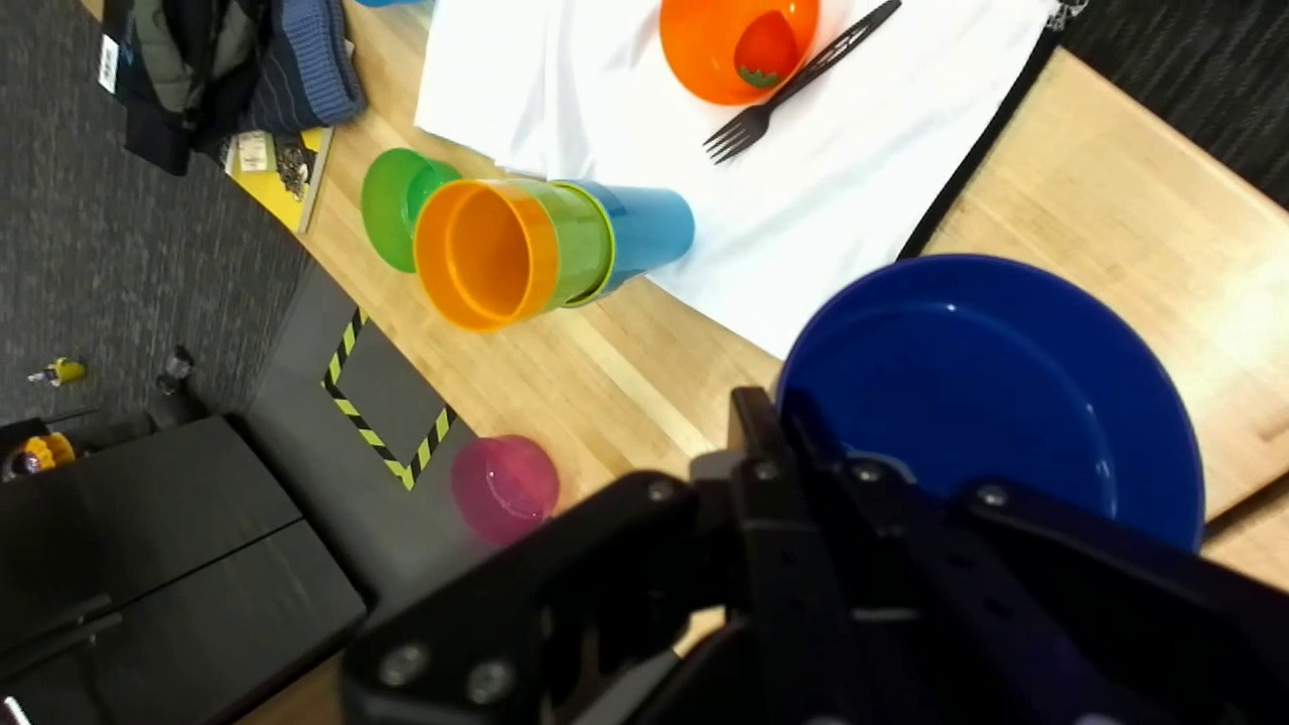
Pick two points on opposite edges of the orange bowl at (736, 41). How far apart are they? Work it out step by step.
True size ≈ 10.5 cm
Edge pixels: (664, 52), (807, 52)
Size in pixels = 807 − 664 = 143 px
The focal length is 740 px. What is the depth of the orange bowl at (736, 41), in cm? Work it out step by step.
Distance from the camera = focal length × true size / size in pixels = 740 × 10.5 / 143 = 54.3 cm
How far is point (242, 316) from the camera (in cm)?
252.6
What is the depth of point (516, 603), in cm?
9.2
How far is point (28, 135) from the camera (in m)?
2.896
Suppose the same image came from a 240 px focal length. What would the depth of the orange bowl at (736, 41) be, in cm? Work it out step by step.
Distance from the camera = focal length × true size / size in pixels = 240 × 10.5 / 143 = 17.6 cm
